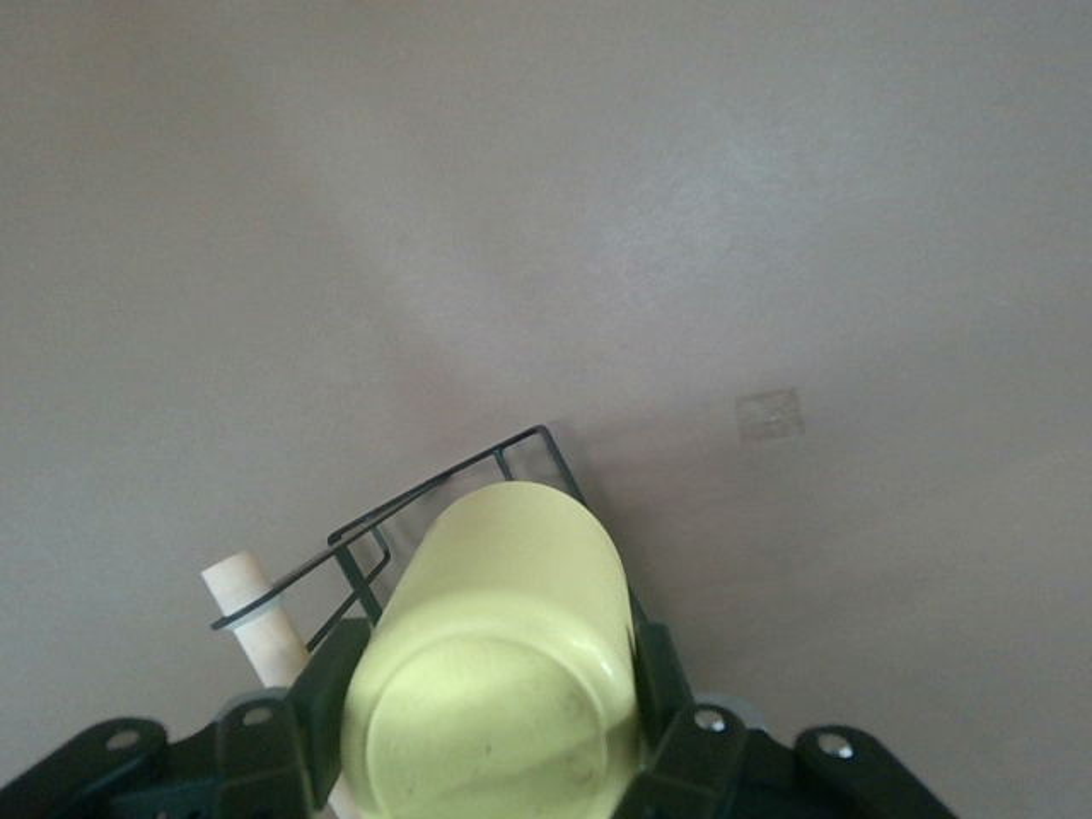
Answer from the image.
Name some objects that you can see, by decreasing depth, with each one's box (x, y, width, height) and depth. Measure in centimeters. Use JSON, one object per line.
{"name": "black wire rack", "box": [212, 425, 375, 227], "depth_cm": 35.6}
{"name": "white cylindrical stick", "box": [201, 551, 157, 268], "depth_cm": 17.2}

